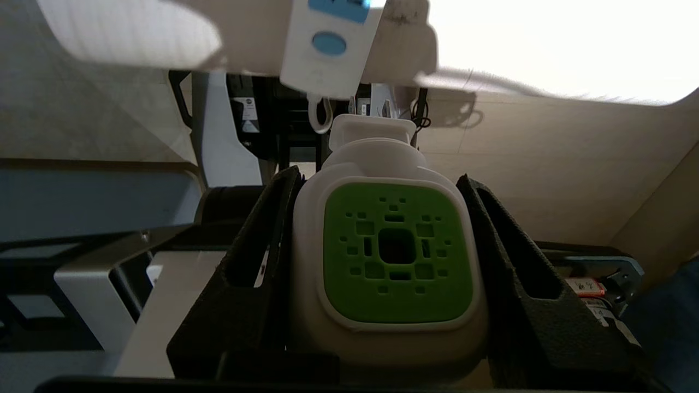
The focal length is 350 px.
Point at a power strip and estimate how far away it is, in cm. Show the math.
Position in the image: (327, 48)
Edges: (287, 36), (369, 51)
Size in the image = sqrt((369 - 287)^2 + (51 - 36)^2) = 83 px
Actual size: about 5.9 cm
Distance from the camera = focal length * actual size / size in the image = 350 * 5.9 / 83 = 24.9 cm
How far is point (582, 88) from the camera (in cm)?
27.7
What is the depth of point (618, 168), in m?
1.181
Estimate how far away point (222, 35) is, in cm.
24.7
